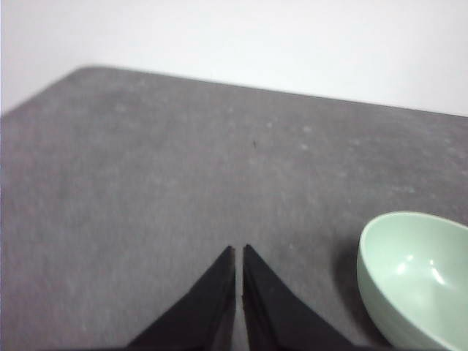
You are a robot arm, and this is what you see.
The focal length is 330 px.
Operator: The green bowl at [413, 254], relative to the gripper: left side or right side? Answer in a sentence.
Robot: For alignment with the green bowl at [413, 254], the direction of travel is right.
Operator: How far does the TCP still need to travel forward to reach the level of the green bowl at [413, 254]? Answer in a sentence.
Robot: Moving straight along its axis, the tool tip reaches the level of the green bowl at [413, 254] after 142 millimeters.
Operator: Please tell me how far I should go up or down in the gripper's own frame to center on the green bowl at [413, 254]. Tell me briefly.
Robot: The gripper should go 93 millimeters down.
